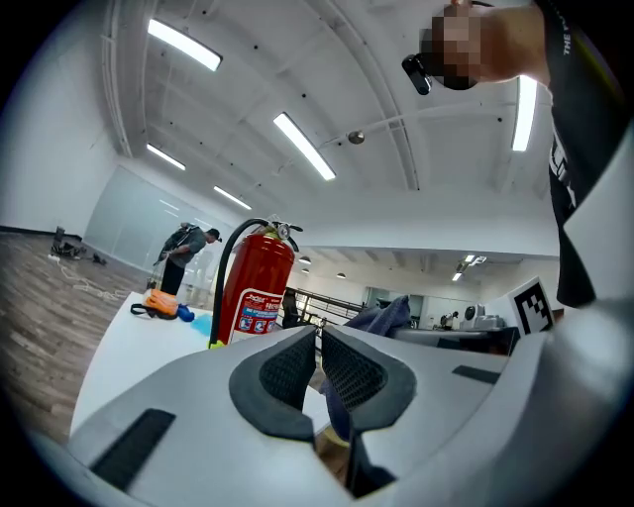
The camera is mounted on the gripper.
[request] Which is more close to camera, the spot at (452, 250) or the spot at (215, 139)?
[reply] The spot at (452, 250), I think.
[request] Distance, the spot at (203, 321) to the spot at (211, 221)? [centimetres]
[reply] It comes to 477 centimeters.
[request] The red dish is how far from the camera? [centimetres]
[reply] No red dish in view, so I can't say.
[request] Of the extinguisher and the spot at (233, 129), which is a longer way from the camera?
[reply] The spot at (233, 129) is farther.
